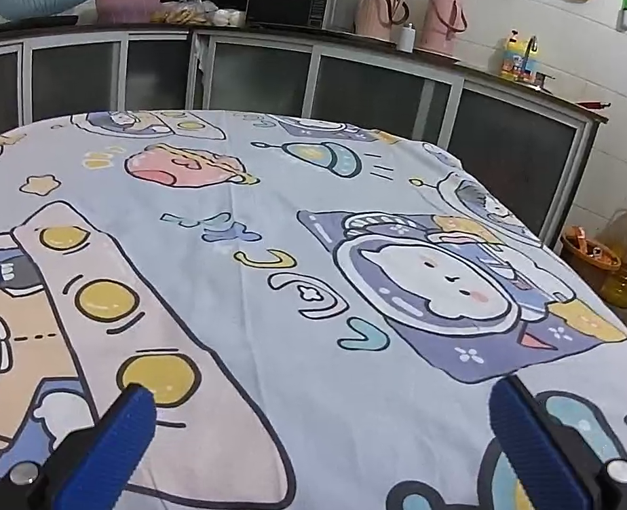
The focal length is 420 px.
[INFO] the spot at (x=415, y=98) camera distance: 142 centimeters
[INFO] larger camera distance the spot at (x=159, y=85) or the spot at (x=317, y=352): the spot at (x=159, y=85)
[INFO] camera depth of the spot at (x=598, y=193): 164 centimeters
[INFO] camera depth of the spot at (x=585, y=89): 151 centimeters
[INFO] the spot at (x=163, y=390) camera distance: 20 centimeters
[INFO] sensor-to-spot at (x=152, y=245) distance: 34 centimeters
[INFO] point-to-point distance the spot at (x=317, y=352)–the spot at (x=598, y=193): 197 centimeters
